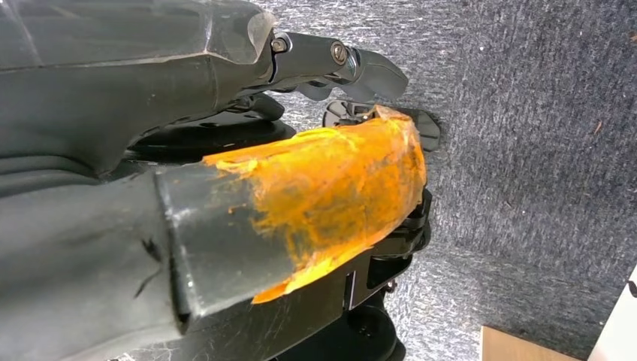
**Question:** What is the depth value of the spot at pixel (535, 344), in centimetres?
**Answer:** 61.3 centimetres.

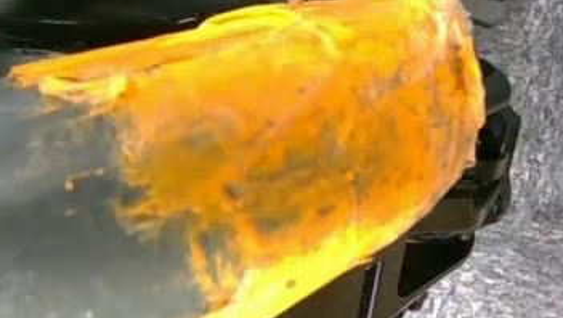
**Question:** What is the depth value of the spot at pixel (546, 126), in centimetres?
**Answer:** 63.5 centimetres.

